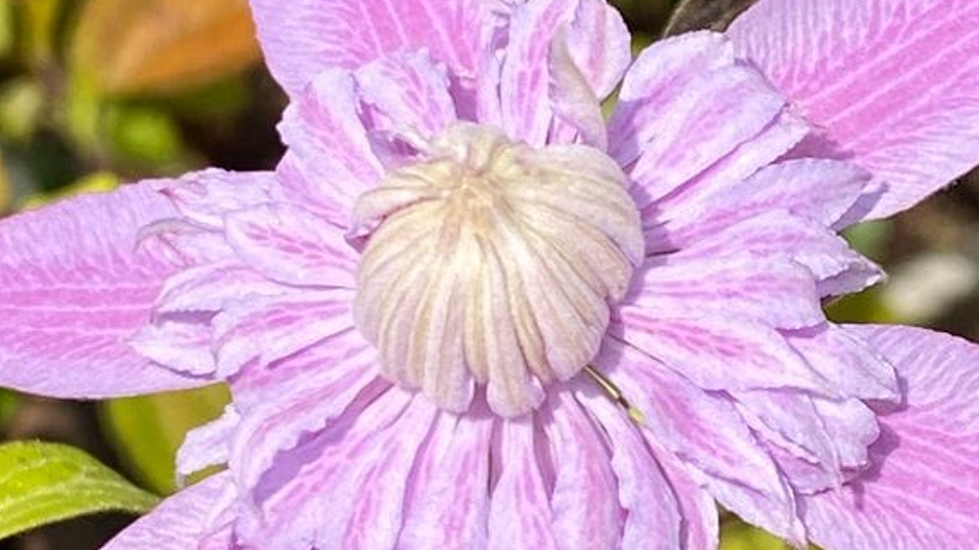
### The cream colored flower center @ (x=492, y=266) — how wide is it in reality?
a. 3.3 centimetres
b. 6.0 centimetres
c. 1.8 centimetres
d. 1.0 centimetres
a

